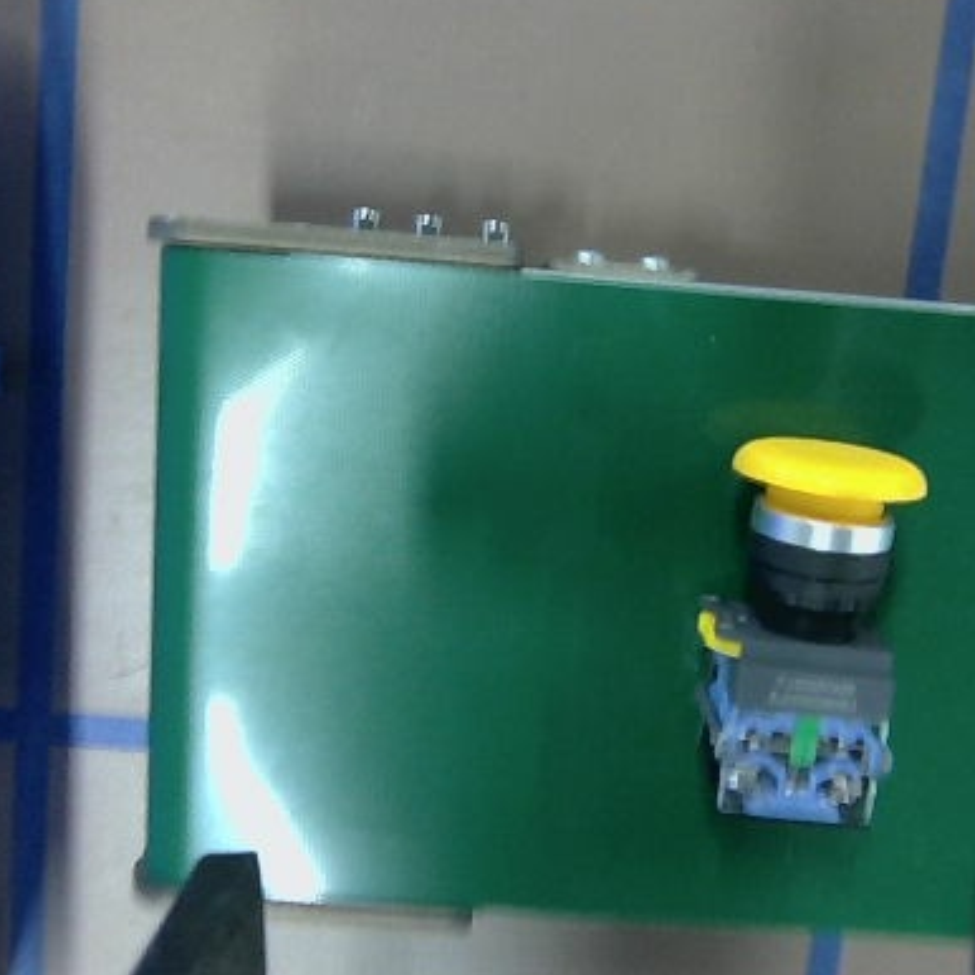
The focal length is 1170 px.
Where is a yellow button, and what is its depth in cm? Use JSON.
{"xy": [827, 481], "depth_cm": 25.2}
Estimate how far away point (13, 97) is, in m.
0.314
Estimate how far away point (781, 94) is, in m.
0.319
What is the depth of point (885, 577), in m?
0.266
